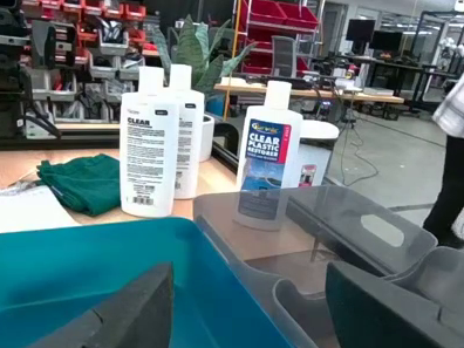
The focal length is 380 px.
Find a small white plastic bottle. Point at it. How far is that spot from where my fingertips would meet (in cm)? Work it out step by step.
Where the fingertips would meet: at (252, 276), depth ≈ 10.9 cm
Small white plastic bottle: at (268, 170), depth ≈ 45.6 cm
Forward = object depth − fingertip depth = 45.6 − 10.9 = 34.7 cm
Right of the fingertips ≈ 5.4 cm
Down from the fingertips ≈ -6.7 cm
Distance = √(forward² + right² + down²) = √(34.7² + 5.4² + (-6.7)²) = 35.8 cm
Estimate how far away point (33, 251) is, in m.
0.301
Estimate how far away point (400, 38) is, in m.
5.066
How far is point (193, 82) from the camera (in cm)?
65.0
